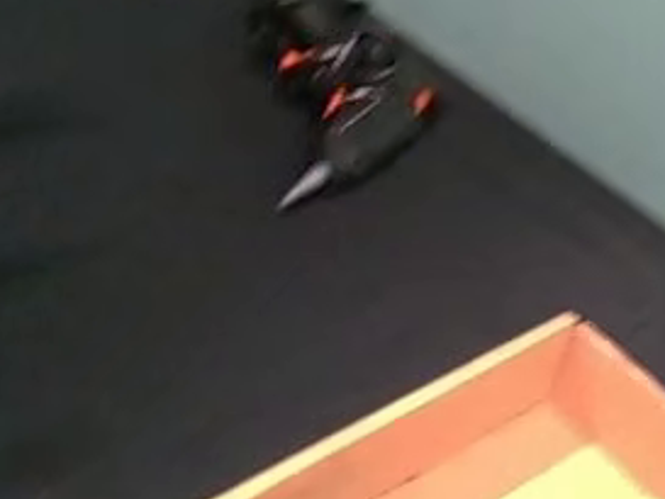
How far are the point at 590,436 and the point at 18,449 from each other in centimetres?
19.2

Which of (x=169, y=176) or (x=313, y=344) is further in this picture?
(x=169, y=176)

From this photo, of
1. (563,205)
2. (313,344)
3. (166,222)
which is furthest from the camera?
(563,205)

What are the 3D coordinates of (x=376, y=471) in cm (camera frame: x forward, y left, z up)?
(29.4, -1.4, -6.8)

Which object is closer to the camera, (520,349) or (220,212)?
(520,349)

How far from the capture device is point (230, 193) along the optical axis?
1.376 ft

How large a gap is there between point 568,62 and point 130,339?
0.58 meters

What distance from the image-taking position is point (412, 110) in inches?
18.02

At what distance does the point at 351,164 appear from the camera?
16.70 inches

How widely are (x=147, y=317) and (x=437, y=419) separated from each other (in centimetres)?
11.9

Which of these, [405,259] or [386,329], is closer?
[386,329]

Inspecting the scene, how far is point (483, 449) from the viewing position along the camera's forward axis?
1.072 ft

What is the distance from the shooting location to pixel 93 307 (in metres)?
0.36

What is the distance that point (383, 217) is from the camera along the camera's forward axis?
421mm

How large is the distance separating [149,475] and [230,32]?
0.29 meters

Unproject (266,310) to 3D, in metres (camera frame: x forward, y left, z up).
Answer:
(0.368, 0.024, -0.023)

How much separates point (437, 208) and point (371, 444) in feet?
0.56

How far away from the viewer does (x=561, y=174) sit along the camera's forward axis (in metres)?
0.47

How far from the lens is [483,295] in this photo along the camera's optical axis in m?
0.39

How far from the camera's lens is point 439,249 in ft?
1.34

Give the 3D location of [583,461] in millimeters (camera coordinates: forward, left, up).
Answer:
(329, -88, -74)

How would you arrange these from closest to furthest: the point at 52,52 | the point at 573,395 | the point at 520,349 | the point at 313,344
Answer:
the point at 520,349 → the point at 573,395 → the point at 313,344 → the point at 52,52

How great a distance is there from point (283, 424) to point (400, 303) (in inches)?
3.12
